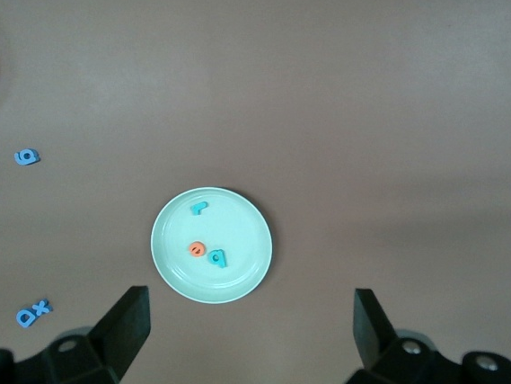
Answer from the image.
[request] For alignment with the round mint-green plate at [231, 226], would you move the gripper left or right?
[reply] Going by the photo, left.
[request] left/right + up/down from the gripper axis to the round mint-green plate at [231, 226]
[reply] It's 6.3 centimeters left and 8.2 centimeters down in the gripper's frame.
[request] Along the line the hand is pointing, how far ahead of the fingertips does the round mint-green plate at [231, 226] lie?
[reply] Approx. 40.8 centimeters.
